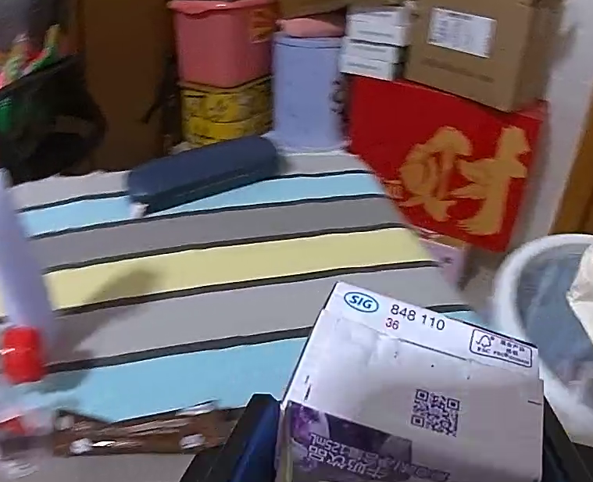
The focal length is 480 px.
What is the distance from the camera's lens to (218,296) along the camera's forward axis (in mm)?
304

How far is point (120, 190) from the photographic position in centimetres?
41.7

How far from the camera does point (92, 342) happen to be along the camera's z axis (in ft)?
0.879

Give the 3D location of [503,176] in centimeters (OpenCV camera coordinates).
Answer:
(39.2, -12.8, 85.5)

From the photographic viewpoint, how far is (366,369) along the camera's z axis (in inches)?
3.51

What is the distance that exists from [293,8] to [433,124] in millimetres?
391

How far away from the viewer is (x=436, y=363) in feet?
0.297

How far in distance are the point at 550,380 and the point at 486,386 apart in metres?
0.175

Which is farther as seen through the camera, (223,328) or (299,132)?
(299,132)

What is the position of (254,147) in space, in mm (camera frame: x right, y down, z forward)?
(-40, -85, 434)

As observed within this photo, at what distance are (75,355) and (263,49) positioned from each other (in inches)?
35.75

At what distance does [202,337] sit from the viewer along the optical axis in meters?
0.273

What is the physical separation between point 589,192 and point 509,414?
0.981 meters

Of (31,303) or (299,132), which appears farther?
(299,132)

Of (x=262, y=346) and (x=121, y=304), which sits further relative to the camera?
(x=121, y=304)

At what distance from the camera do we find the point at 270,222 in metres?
0.378

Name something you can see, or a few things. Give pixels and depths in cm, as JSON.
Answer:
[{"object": "dark case", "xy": [204, 172], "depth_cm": 40.4}, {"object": "bin", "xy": [524, 269], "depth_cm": 32.4}, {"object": "brown wrapper", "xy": [141, 433], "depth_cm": 20.9}, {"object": "striped bed", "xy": [173, 277], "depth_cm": 31.9}, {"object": "red cap", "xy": [23, 355], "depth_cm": 21.2}, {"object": "white tube", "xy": [8, 254], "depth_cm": 21.5}]

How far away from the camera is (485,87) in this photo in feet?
2.538
